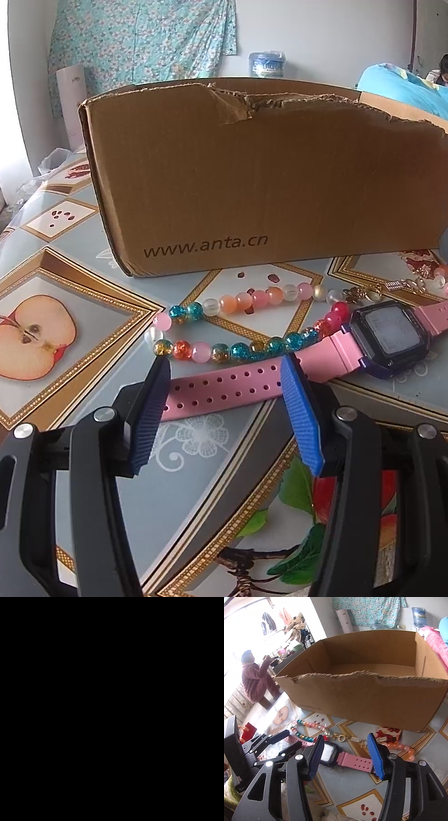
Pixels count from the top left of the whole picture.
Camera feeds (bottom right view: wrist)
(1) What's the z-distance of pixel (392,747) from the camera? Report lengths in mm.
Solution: about 144 mm
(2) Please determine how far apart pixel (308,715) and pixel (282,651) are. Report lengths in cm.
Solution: about 171.1 cm
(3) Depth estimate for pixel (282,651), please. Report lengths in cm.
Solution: about 140.7 cm
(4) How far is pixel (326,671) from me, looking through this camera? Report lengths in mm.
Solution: about 368 mm
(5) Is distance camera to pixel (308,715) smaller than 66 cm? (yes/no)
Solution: yes
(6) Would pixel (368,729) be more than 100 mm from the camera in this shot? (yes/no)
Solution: yes
